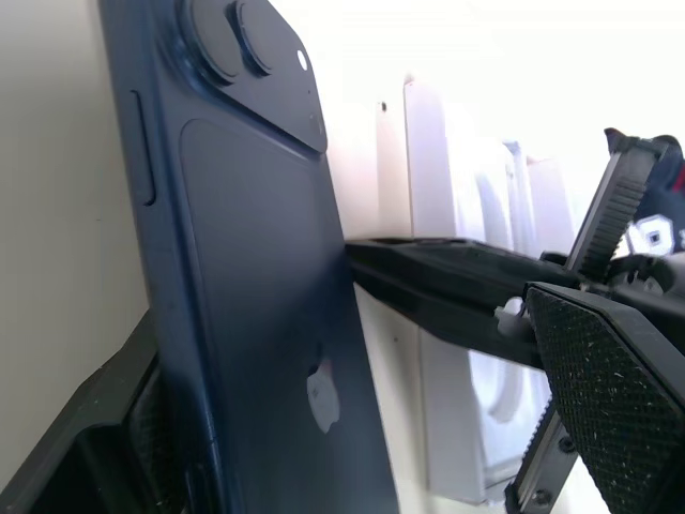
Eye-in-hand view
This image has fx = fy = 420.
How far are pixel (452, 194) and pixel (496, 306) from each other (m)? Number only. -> 0.071
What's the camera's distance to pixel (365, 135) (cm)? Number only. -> 17.8
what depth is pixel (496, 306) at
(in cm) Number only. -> 12.3
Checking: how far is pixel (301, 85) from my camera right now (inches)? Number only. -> 4.9
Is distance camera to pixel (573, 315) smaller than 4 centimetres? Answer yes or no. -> no
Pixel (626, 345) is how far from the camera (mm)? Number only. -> 67
